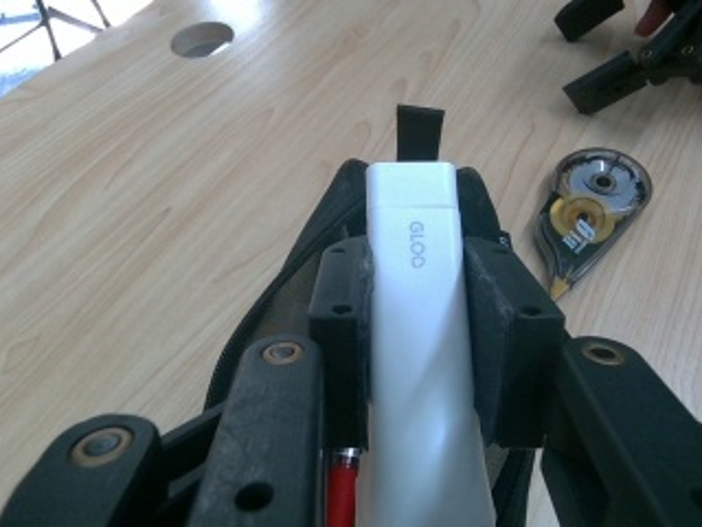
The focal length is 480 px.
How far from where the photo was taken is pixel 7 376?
22.9 cm

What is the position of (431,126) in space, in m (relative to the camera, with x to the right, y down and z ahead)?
(0.031, -0.053, 0.184)

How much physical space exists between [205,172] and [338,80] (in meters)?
0.12

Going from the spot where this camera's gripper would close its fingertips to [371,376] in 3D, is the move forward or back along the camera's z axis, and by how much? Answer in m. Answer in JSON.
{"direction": "back", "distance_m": 0.021}

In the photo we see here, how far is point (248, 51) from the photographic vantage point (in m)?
0.36

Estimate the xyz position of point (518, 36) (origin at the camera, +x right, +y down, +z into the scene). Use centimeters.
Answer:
(12.4, -16.7, 34.4)

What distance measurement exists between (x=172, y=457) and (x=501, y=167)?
24.9cm

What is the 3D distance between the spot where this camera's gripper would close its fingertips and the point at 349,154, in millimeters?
192

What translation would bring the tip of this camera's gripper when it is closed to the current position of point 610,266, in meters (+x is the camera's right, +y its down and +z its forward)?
(0.115, -0.006, 0.117)

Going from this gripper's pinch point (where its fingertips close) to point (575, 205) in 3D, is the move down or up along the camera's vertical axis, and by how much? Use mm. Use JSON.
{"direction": "up", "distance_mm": 37}

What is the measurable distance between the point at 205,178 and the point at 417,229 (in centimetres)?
21.7

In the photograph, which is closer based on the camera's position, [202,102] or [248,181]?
[248,181]

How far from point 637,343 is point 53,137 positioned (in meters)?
0.37

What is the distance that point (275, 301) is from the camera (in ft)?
0.49

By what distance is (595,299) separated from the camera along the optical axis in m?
0.22

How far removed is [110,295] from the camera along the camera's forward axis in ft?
0.82

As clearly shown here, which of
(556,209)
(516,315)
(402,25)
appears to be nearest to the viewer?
(516,315)

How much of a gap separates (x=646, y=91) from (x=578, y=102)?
0.189 feet

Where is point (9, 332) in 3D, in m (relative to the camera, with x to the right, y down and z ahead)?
(-0.169, 0.034, 0.242)

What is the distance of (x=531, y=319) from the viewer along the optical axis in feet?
0.24

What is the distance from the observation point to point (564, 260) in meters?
0.22

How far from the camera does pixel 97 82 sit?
0.36 metres

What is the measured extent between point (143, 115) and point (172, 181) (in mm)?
72

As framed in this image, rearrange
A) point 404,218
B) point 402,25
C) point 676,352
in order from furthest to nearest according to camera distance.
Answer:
point 402,25, point 676,352, point 404,218

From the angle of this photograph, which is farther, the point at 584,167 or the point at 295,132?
the point at 295,132

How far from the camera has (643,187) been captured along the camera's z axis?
238mm
